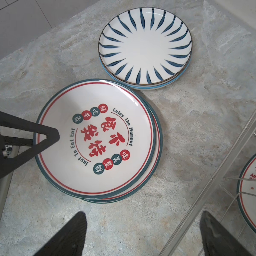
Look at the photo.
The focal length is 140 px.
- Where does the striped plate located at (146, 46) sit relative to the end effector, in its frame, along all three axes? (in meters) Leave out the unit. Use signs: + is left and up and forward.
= -0.020, +0.114, +0.313
